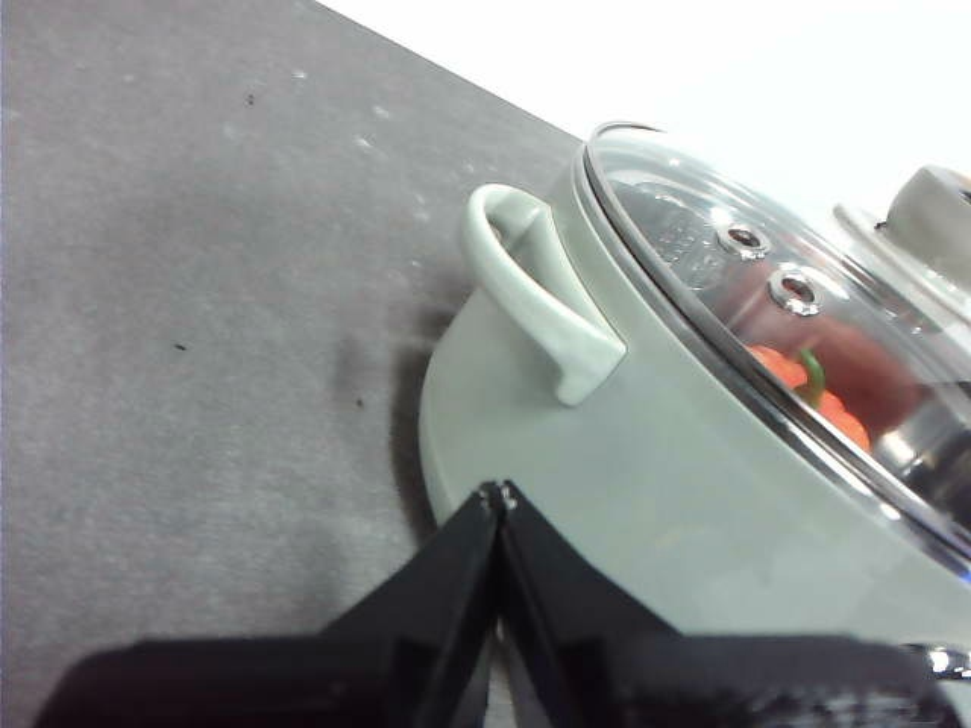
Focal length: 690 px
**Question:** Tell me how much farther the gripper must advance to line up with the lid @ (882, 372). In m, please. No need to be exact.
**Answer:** 0.14 m.

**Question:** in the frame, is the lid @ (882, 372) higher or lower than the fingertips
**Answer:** In the frame, the lid @ (882, 372) appears higher than the fingertips.

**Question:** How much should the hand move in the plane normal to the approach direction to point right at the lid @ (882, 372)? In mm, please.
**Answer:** Move 152 mm to the right and 27 mm down.

